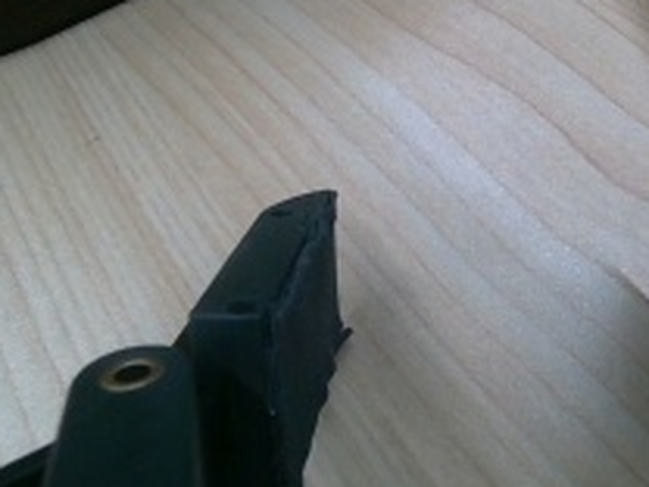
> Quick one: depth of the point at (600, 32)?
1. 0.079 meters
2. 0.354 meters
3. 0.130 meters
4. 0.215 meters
3
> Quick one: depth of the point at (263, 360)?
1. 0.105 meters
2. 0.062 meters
2
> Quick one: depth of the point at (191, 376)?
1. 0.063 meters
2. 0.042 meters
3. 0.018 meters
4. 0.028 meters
1
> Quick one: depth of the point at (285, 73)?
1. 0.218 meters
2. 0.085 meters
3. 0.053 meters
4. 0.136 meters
4
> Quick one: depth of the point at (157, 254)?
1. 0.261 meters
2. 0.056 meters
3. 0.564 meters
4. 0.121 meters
4
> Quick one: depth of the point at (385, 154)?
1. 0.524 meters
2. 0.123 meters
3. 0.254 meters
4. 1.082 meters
2
